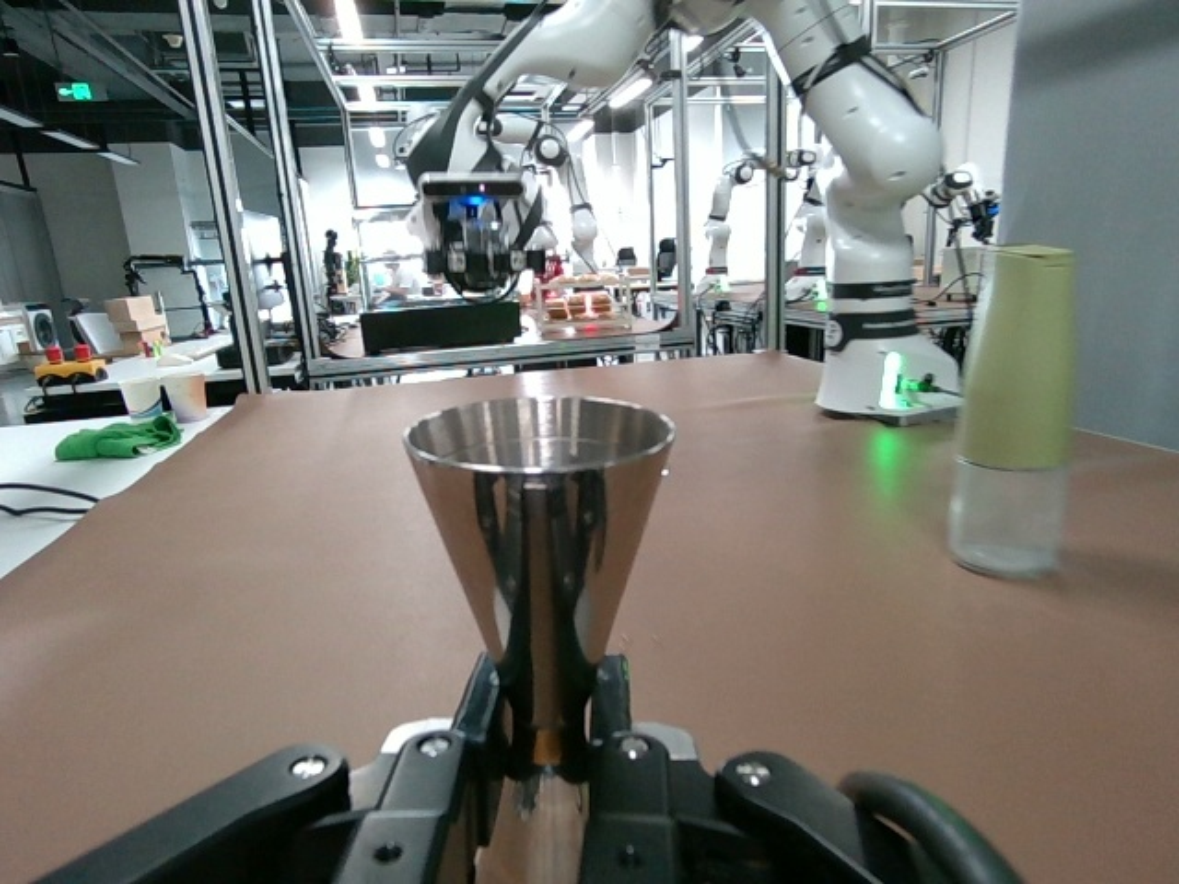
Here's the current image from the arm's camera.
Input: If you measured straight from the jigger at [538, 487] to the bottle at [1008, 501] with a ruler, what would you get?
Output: Roughly 50.9 centimeters.
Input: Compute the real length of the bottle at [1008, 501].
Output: Roughly 23.3 centimeters.
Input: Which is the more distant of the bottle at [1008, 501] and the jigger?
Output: The bottle.
